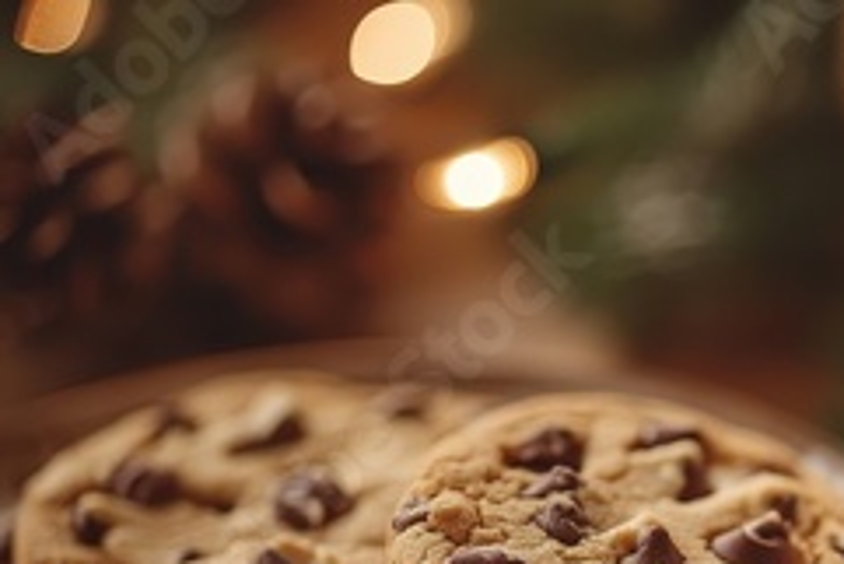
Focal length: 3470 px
Query: What's the distance between the pine cone at pixel (285, 204) and the spot at (197, 82)?
Result: Roughly 4.2 cm.
Query: Please report the distance between the lens and the pine cone at pixel (285, 204).
Result: I'd estimate 69.3 cm.
Query: In this picture, how far from the camera is the spot at (82, 187)?
Result: I'd say 67.7 cm.
